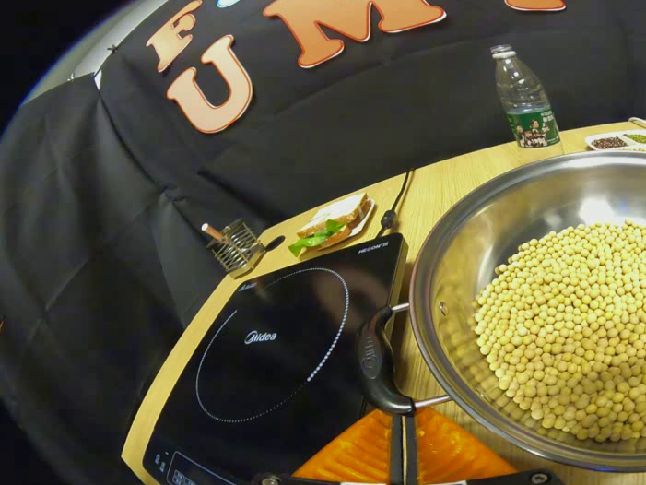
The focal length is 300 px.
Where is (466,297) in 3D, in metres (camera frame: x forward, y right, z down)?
(0.189, 0.098, 0.041)

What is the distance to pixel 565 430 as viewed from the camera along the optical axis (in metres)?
0.082

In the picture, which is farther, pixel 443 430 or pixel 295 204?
pixel 295 204

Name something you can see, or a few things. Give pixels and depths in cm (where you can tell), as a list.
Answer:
- induction cooktop [269, 352]
- dark cable [390, 220]
- wire holder [234, 246]
- clear water bottle [525, 103]
- stainless pot [453, 242]: 19.6 cm

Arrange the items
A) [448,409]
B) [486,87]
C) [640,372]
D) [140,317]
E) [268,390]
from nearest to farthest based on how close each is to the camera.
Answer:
[640,372] < [448,409] < [268,390] < [486,87] < [140,317]

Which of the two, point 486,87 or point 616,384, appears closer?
point 616,384

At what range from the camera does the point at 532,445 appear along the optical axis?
0.065 metres

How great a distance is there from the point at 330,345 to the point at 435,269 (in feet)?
0.318

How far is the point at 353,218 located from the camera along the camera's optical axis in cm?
42.8

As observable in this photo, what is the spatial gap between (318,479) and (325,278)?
0.785ft

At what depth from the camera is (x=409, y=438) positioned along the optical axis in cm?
8.6

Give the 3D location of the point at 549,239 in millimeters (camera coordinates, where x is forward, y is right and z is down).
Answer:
(192, 175, -11)

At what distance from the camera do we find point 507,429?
7.7 cm

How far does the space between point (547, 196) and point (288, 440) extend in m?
0.280

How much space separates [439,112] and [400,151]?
0.143 metres

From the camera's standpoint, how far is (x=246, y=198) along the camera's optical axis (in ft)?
2.989

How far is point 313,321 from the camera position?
24.6cm

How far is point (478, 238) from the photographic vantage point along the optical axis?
207 mm
